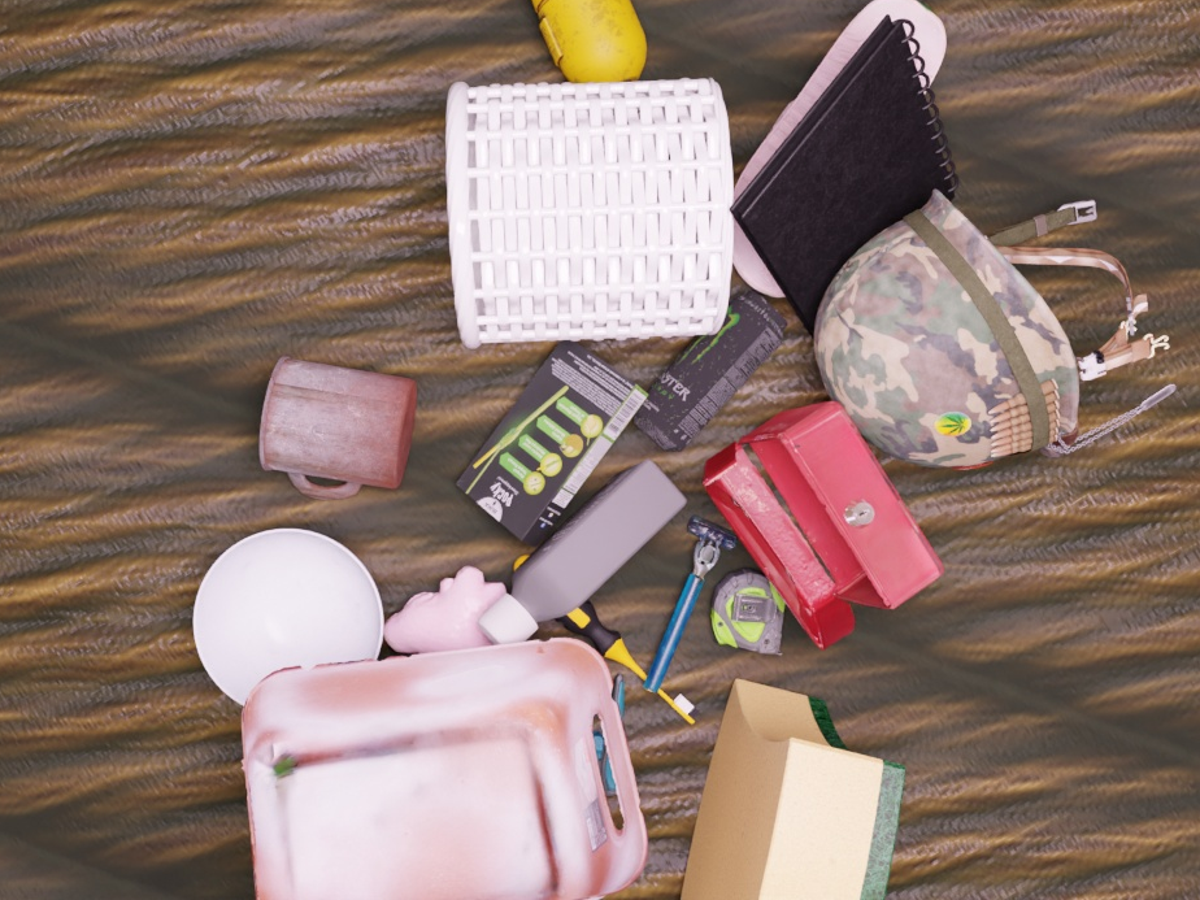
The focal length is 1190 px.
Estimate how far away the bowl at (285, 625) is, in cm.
93.6
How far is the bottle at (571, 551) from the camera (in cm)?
90.5
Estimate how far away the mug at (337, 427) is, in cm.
93.2
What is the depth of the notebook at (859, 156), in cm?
85.7
